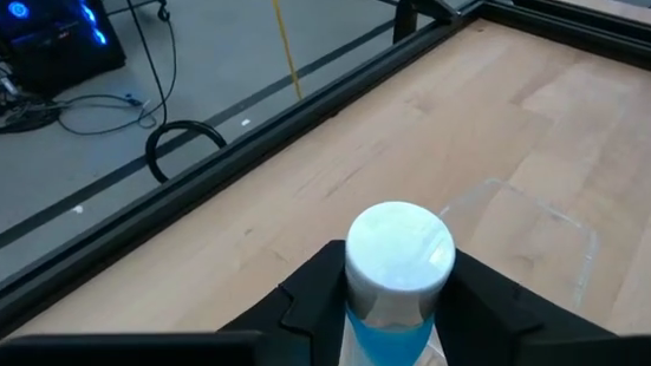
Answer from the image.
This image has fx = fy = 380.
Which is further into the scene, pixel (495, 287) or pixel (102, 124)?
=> Pixel (102, 124) is further away.
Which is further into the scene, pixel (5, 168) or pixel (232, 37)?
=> Pixel (232, 37) is further away.
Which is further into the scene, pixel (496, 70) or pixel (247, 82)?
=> Pixel (247, 82) is further away.
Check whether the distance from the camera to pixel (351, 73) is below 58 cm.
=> Yep.
